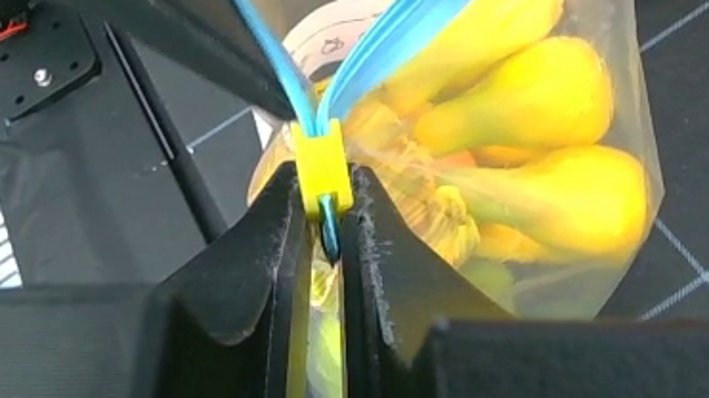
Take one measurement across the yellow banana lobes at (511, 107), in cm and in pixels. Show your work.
True size ≈ 2.6 cm
Edges: (501, 63), (524, 160)
Size in the image = sqrt((524 - 501)^2 + (160 - 63)^2) = 100 px
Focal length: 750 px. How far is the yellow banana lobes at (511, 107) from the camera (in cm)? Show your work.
Distance from the camera = focal length * true size / size in the image = 750 * 2.6 / 100 = 19.5 cm
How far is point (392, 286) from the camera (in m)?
0.085
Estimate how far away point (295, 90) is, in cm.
12.3
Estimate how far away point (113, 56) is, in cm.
48.1
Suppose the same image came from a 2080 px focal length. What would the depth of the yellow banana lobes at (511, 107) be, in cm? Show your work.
Distance from the camera = focal length * true size / size in the image = 2080 * 2.6 / 100 = 54.1 cm
